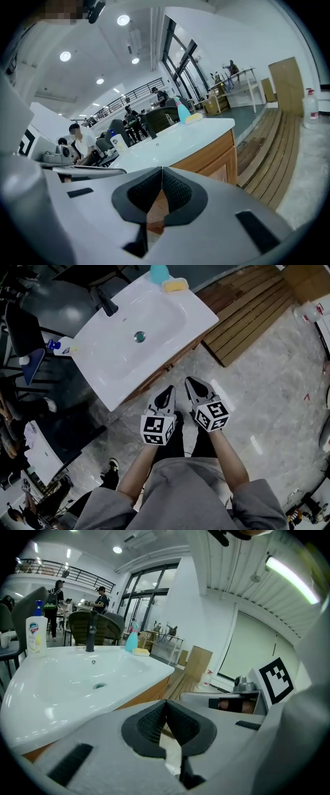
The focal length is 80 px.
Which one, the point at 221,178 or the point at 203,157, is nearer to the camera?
the point at 203,157

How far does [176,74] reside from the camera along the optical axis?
4118 mm

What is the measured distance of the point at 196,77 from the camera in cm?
306.4

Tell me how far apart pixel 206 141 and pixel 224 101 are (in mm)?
2418

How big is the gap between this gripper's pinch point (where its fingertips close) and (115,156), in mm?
919

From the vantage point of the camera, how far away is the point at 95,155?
1044 mm

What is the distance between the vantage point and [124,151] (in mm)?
505

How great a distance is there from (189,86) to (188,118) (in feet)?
14.217

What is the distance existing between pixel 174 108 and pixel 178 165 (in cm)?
66.6

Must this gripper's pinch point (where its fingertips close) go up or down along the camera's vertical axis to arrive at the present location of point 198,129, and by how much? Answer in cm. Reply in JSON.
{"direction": "up", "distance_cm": 5.2}

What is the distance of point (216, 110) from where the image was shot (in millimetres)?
1842

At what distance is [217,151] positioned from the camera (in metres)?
0.226

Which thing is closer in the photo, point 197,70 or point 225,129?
point 225,129

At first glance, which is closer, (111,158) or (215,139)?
(215,139)

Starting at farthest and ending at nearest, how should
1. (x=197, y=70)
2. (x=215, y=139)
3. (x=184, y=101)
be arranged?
(x=197, y=70) → (x=184, y=101) → (x=215, y=139)

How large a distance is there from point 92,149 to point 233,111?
3.048 m

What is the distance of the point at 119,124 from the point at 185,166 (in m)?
0.978

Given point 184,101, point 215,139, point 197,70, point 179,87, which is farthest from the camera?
point 179,87

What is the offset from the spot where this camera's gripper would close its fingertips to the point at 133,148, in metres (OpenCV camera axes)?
(-0.207, 0.082, 0.424)

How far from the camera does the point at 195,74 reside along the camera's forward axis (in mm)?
2940

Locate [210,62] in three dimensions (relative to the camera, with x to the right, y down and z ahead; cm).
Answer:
(141.1, -203.1, 170.5)

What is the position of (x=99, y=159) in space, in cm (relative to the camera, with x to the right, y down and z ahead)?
(-112.1, 52.6, 107.5)

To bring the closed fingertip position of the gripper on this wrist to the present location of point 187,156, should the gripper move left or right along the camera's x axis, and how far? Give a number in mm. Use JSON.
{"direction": "right", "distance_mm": 75}

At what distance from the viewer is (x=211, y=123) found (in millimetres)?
288

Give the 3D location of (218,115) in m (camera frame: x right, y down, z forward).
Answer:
(1.445, -0.373, 1.765)

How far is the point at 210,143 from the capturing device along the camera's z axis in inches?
8.37

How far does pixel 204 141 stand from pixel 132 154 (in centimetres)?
39.1
